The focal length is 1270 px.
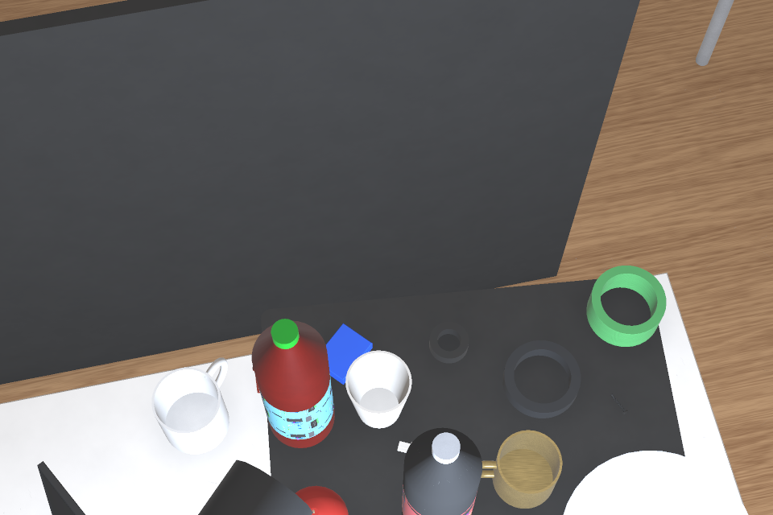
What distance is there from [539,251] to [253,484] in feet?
4.63

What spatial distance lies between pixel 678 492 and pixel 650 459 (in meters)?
0.05

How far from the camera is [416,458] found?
55.26 inches

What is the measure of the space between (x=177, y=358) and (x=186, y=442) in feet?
2.83

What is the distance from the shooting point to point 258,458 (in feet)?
5.48

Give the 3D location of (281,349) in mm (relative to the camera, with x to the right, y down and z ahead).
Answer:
(-117, 103, 1420)

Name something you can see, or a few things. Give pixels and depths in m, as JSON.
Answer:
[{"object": "bottle", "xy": [440, 474], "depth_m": 1.379}]

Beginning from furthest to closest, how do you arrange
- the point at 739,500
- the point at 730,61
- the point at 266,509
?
the point at 730,61
the point at 739,500
the point at 266,509

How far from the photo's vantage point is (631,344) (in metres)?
1.72

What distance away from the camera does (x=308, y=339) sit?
145.1 cm

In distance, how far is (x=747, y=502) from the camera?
2.35 m

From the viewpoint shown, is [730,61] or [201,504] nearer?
[201,504]

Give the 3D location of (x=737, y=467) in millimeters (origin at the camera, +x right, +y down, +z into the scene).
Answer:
(656, 393, 2381)

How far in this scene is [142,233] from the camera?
2011 millimetres

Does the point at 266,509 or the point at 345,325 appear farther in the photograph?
the point at 345,325

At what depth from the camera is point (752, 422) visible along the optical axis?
2417 mm

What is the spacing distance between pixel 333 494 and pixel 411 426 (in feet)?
0.51

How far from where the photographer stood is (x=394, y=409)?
5.220 ft
